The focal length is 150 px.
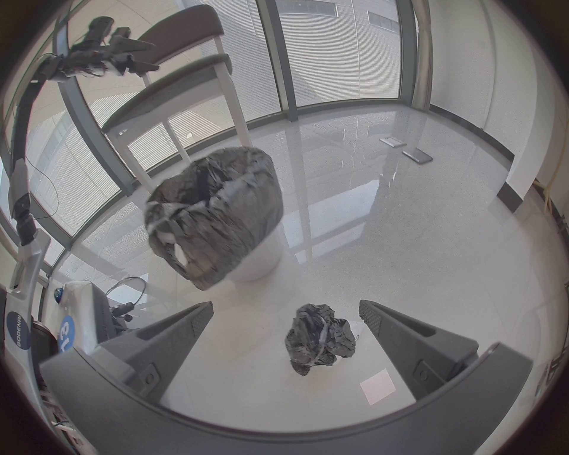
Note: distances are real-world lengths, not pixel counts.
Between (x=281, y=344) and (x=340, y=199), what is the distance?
427 millimetres

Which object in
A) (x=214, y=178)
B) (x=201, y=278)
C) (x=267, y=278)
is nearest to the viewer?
(x=201, y=278)

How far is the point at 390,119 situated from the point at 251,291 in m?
1.428

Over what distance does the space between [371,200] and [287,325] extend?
0.424 metres

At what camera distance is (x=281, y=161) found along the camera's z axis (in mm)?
681

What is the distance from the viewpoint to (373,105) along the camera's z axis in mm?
1142

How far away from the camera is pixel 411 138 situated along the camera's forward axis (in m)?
0.652

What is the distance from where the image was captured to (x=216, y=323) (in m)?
0.308

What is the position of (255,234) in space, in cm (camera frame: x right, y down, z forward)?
(-3.6, 0.8, 19.1)

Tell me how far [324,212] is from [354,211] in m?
0.091

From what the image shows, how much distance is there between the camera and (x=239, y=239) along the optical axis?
17.6cm

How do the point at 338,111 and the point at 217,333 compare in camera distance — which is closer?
the point at 217,333

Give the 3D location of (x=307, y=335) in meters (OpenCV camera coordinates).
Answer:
(0.027, 0.122, 0.150)

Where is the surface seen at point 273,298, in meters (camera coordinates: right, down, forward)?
(-0.025, 0.158, 0.325)

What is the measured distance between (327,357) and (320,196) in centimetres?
43.8

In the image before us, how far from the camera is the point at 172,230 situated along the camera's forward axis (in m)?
0.153

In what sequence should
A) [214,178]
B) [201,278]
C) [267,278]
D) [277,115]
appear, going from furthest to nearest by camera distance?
[277,115]
[267,278]
[214,178]
[201,278]

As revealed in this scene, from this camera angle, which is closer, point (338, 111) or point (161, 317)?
point (161, 317)

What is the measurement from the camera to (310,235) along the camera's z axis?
0.407 meters

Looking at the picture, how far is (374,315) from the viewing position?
2.85 inches

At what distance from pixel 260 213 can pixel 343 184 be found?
416 millimetres

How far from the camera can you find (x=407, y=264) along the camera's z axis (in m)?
0.298

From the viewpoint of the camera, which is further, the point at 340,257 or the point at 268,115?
the point at 268,115
